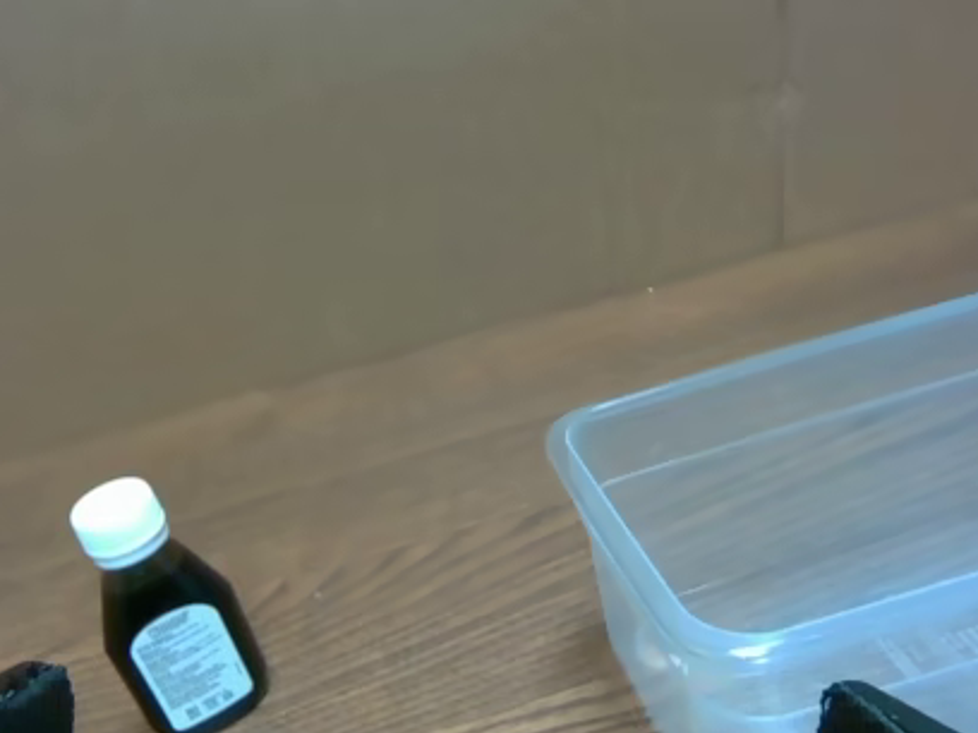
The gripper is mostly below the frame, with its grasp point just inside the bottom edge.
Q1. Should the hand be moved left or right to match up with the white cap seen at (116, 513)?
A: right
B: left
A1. B

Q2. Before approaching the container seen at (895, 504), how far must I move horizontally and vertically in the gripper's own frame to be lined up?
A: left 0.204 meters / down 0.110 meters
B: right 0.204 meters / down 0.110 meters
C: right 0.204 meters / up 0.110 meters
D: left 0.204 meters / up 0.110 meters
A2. B

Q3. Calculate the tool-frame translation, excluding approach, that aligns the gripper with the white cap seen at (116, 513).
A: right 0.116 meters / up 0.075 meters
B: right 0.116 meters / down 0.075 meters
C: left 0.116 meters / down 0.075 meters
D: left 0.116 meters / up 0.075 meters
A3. C

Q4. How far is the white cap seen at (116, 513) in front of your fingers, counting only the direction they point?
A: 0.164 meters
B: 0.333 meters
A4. A

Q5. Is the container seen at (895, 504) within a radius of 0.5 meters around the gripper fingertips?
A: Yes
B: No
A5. A

